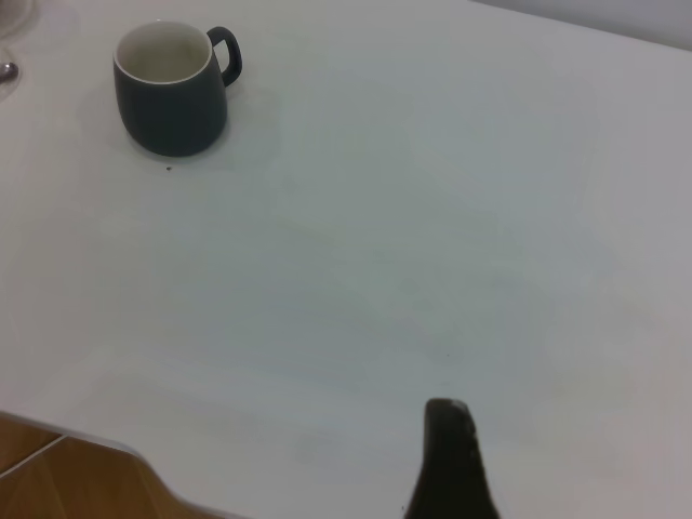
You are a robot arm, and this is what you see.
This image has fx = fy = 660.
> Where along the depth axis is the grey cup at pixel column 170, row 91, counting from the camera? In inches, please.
21.1
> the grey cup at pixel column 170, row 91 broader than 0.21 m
No
